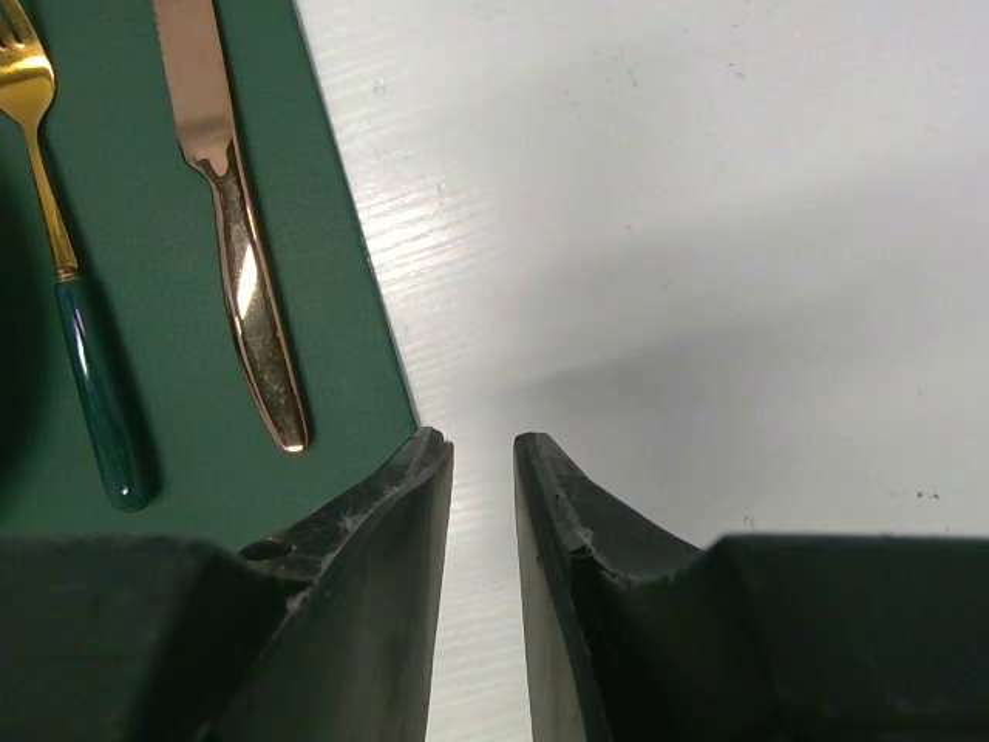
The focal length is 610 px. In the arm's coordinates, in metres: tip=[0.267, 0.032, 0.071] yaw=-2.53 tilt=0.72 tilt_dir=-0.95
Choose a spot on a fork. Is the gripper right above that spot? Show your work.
Fork: at (73, 309)
Spot straight below the gripper: (485, 394)
Error right in the picture ≈ -0.136 m
Error up in the picture ≈ 0.029 m
Picture right, in the arm's axes = (cos(yaw), sin(yaw)) = (cos(-2.53), sin(-2.53)) = (-0.819, -0.574)
Picture up, in the arm's axes = (-sin(yaw), cos(yaw)) = (0.574, -0.819)
Move = error right × picture right + error up × picture up = -0.136 × (-0.819, -0.574) + 0.029 × (0.574, -0.819) = (0.128, 0.054) m
Goal = tip + move = (0.267, 0.032) + (0.128, 0.054) = (0.395, 0.086) m
Distance to move = √(0.128² + 0.054²) = 0.139 m
Lined up (within 0.02 m)? 0.139 ≥ 0.02, so no
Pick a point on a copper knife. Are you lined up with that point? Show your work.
Copper knife: at (218, 169)
Spot straight below the gripper: (485, 394)
Error right in the picture ≈ -0.086 m
Error up in the picture ≈ 0.075 m
Picture right, in the arm's axes = (cos(yaw), sin(yaw)) = (cos(-2.53), sin(-2.53)) = (-0.819, -0.574)
Picture up, in the arm's axes = (-sin(yaw), cos(yaw)) = (0.574, -0.819)
Move = error right × picture right + error up × picture up = -0.086 × (-0.819, -0.574) + 0.075 × (0.574, -0.819) = (0.113, -0.012) m
Goal = tip + move = (0.267, 0.032) + (0.113, -0.012) = (0.380, 0.020) m
Distance to move = √(0.113² + (-0.012)²) = 0.114 m
Lined up (within 0.02 m)? 0.114 ≥ 0.02, so no
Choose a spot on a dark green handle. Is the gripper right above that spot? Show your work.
Dark green handle: at (95, 370)
Spot straight below the gripper: (485, 394)
Error right in the picture ≈ -0.130 m
Error up in the picture ≈ 0.009 m
Picture right, in the arm's axes = (cos(yaw), sin(yaw)) = (cos(-2.53), sin(-2.53)) = (-0.819, -0.574)
Picture up, in the arm's axes = (-sin(yaw), cos(yaw)) = (0.574, -0.819)
Move = error right × picture right + error up × picture up = -0.130 × (-0.819, -0.574) + 0.009 × (0.574, -0.819) = (0.112, 0.067) m
Goal = tip + move = (0.267, 0.032) + (0.112, 0.067) = (0.379, 0.099) m
Distance to move = √(0.112² + 0.067²) = 0.131 m
Lined up (within 0.02 m)? 0.131 ≥ 0.02, so no
